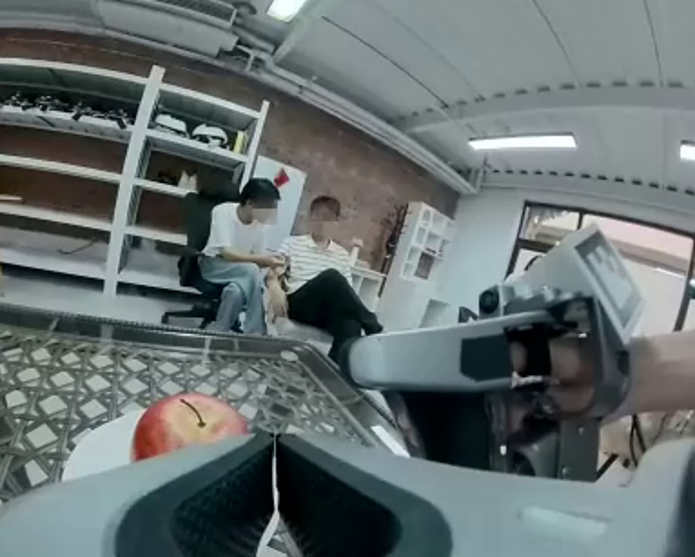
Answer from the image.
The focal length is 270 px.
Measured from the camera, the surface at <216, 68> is 243.6 centimeters away.
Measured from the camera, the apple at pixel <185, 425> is 13.0 centimeters away.
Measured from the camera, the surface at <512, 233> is 463.6 centimeters away.
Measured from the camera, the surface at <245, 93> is 270.2 centimeters away.
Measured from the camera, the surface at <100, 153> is 192.0 centimeters away.
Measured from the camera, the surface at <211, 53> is 222.8 centimeters away.
